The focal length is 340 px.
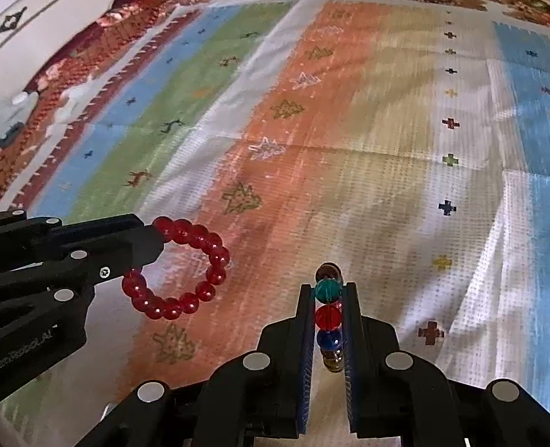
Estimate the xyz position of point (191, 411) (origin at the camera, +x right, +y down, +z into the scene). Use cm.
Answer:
(-2.1, 4.4, 7.0)

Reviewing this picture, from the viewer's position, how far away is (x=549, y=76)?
341 millimetres

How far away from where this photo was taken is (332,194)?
1.015 ft

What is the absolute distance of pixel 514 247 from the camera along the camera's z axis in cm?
23.5

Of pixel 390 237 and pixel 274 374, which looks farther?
pixel 390 237

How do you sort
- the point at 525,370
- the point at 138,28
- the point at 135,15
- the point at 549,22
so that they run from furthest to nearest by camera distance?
the point at 135,15, the point at 138,28, the point at 549,22, the point at 525,370

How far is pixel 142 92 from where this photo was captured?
499 millimetres

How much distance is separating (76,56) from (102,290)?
70.7 centimetres

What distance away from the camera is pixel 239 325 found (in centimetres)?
26.1

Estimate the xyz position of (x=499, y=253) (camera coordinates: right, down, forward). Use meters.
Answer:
(0.182, 0.026, 0.236)

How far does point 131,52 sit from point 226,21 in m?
0.22

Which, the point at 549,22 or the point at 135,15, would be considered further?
the point at 135,15

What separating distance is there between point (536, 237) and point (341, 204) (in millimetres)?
182

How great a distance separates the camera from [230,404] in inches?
2.61

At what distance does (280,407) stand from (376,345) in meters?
0.03

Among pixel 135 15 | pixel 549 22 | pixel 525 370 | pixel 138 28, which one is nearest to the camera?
pixel 525 370

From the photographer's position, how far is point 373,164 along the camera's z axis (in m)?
0.32

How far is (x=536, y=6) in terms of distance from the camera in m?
0.46

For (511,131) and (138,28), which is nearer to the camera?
(511,131)

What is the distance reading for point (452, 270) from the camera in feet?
0.79

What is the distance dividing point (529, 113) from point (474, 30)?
0.23 meters

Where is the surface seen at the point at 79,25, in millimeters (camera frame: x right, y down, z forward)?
(-641, -594, 801)

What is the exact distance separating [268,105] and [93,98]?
0.37m
